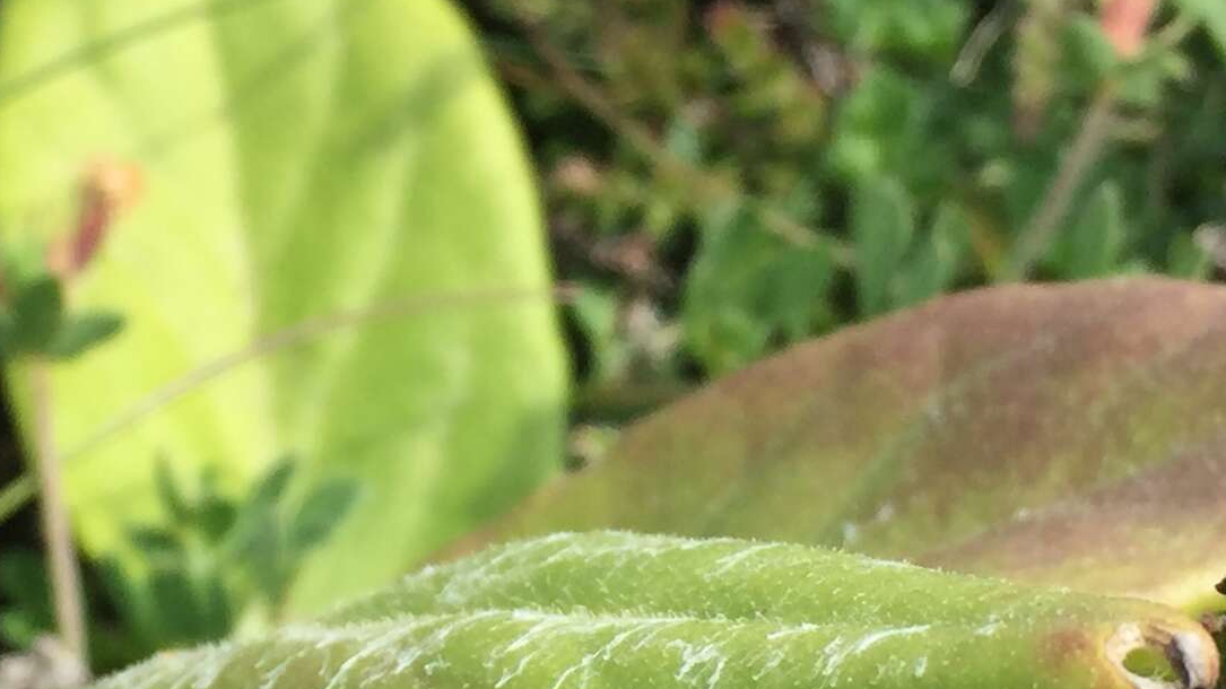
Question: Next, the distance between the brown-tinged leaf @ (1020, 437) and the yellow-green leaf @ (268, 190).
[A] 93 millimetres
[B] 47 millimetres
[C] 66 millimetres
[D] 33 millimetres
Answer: [B]

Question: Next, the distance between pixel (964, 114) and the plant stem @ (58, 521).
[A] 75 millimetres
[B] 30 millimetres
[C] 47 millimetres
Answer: [C]

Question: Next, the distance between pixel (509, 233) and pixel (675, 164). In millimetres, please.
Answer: 8 millimetres

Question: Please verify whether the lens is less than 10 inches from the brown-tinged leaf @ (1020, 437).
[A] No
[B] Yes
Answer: [B]

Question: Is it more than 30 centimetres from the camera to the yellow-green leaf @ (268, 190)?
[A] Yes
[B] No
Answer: [B]

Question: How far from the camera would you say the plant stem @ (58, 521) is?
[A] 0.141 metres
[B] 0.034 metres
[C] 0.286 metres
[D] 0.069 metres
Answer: [A]

